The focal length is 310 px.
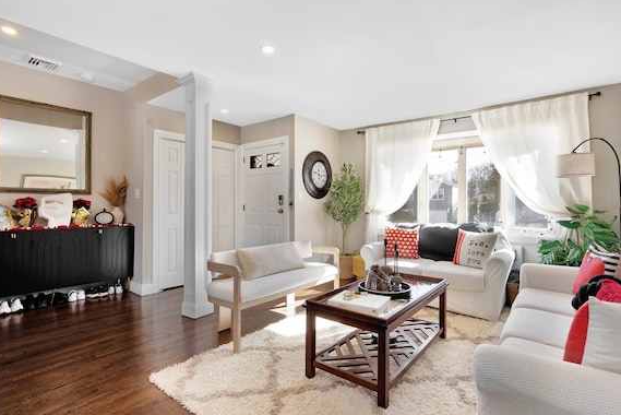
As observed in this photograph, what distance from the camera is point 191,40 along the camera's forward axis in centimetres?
248

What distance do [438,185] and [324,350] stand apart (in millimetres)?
3133

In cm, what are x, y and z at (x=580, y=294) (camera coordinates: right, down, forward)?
(140, 45, 155)

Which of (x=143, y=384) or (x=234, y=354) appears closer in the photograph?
(x=143, y=384)

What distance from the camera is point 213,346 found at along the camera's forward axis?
2450 millimetres

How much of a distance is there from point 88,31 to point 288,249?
2.34 meters

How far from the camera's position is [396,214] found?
477 centimetres

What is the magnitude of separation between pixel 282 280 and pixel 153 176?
235 centimetres

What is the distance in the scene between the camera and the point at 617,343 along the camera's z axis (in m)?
0.92

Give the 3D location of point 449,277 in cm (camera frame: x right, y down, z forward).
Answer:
(140, 71, 307)

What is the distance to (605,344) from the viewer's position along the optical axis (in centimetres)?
94

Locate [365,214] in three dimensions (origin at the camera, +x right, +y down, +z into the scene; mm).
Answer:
(873, 114, 4919)

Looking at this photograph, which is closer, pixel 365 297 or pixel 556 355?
pixel 556 355

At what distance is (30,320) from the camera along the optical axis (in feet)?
10.2

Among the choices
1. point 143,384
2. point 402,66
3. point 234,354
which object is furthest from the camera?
point 402,66

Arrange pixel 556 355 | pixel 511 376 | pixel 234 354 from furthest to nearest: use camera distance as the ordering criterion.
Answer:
pixel 234 354 → pixel 556 355 → pixel 511 376

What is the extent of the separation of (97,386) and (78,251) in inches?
92.5

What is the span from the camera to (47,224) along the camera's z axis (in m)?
3.74

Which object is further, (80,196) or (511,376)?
(80,196)

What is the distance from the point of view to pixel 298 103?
12.8 ft

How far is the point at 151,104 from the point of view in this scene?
158 inches

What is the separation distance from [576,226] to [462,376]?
86.6 inches

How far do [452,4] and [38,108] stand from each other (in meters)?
4.43
